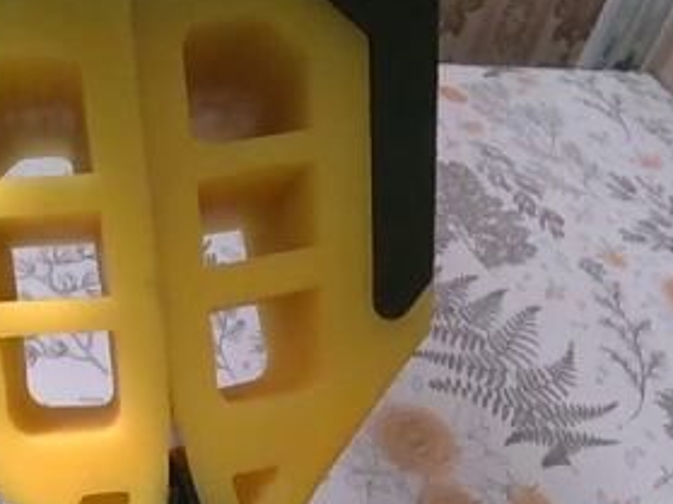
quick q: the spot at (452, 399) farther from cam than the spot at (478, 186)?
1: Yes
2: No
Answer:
2: No
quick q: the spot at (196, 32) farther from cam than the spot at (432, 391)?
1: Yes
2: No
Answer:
2: No
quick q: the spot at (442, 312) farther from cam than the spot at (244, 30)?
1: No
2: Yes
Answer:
2: Yes
